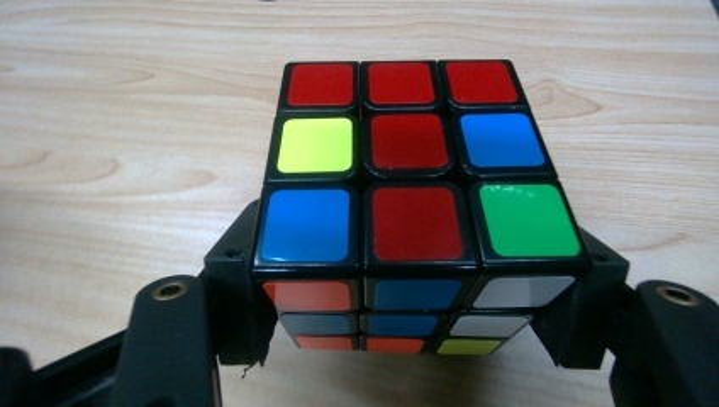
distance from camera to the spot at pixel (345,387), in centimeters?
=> 11.3 centimeters
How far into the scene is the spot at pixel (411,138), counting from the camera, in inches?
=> 2.7 inches
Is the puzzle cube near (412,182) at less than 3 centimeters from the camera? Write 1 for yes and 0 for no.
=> 0
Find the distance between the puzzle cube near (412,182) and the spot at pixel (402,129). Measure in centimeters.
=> 1.2 centimeters
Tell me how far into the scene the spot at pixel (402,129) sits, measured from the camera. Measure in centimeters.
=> 7.1 centimeters
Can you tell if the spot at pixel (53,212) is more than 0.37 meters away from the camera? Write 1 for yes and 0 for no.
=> 0
